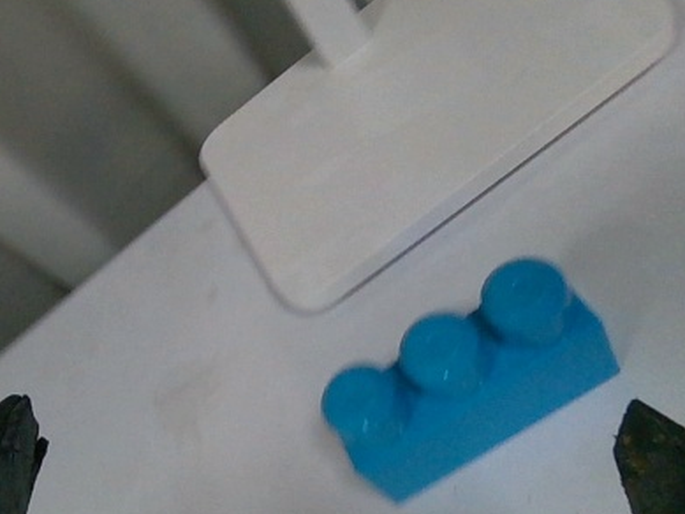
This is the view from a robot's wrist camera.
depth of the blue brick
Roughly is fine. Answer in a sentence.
The blue brick lies at roughly 23 centimetres from the camera.
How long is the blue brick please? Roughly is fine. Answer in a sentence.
The span of the blue brick along its longest direction is 10 centimetres.
